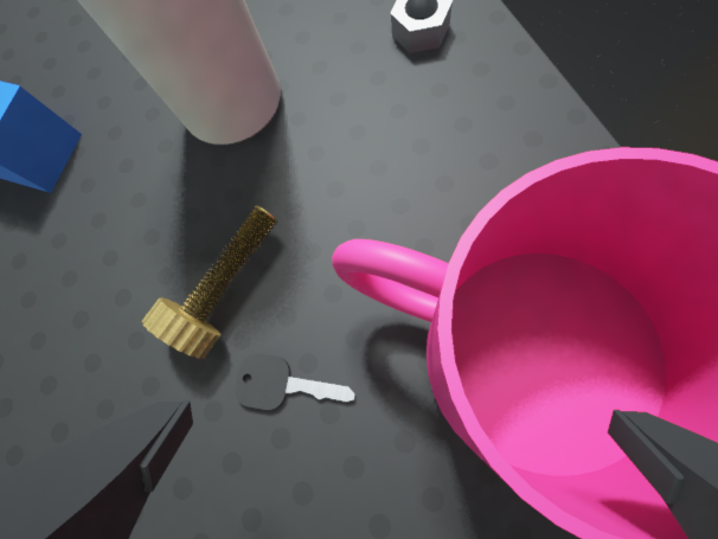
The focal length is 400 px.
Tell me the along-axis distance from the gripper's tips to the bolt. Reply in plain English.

About 2.8 inches along the axis.

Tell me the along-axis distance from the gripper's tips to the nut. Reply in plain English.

About 5.7 inches along the axis.

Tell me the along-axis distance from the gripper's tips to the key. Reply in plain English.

About 2.6 inches along the axis.

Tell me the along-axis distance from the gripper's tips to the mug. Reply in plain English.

About 2.6 inches along the axis.

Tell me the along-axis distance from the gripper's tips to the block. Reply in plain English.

About 4.9 inches along the axis.

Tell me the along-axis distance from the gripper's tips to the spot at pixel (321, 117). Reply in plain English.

About 5.5 inches along the axis.

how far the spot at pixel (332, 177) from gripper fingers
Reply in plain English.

Something like 5.1 inches.

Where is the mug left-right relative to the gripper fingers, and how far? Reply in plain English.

Maybe 3.0 inches right.

